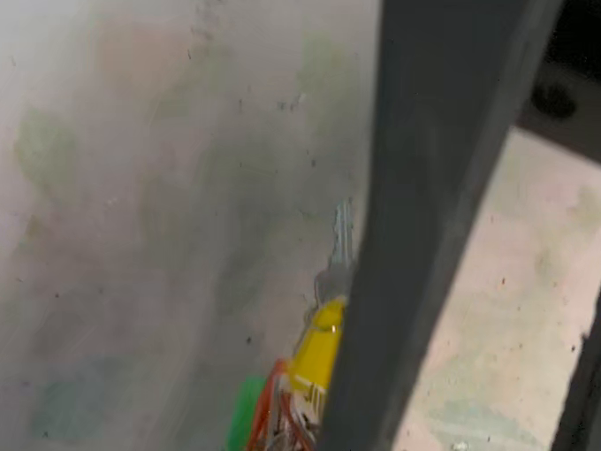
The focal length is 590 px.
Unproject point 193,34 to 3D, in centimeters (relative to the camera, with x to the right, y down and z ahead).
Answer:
(-5.1, -8.7, 33.9)

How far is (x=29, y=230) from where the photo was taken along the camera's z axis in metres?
0.301

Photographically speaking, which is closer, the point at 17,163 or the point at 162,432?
the point at 162,432

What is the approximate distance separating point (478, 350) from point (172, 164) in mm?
167

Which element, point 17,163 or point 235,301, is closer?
point 235,301

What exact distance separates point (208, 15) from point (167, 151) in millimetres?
77

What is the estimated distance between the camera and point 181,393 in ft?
0.841

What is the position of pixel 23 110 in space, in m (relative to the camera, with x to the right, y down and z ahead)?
(-0.132, -0.048, 0.331)

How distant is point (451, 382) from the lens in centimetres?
24.1

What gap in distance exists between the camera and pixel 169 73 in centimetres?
33.0

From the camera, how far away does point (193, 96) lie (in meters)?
0.322

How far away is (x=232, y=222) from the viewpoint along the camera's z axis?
28.9cm

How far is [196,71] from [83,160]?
0.225ft

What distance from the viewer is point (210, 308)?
272 millimetres

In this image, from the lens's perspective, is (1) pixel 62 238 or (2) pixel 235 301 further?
(1) pixel 62 238

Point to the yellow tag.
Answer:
(320, 349)

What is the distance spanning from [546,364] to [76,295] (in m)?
0.210

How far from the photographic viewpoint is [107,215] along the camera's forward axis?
0.982 feet
